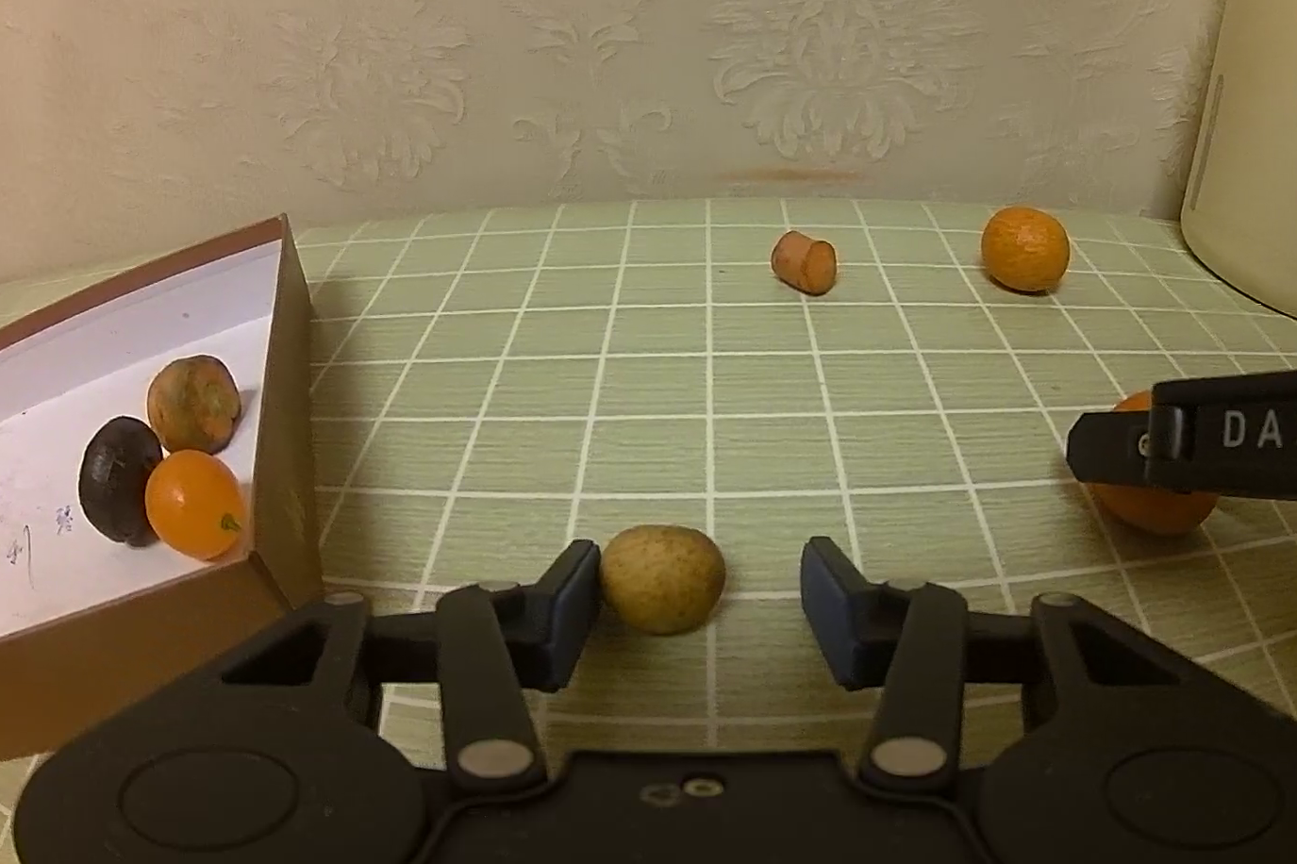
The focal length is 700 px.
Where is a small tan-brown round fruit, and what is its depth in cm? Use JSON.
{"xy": [661, 574], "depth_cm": 14.0}
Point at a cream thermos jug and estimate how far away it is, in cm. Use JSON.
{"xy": [1285, 225], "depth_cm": 25.2}
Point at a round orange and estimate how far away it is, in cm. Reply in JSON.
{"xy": [194, 502], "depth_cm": 15.1}
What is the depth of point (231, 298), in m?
0.261
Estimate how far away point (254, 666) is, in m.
0.072
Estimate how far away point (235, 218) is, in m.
0.368
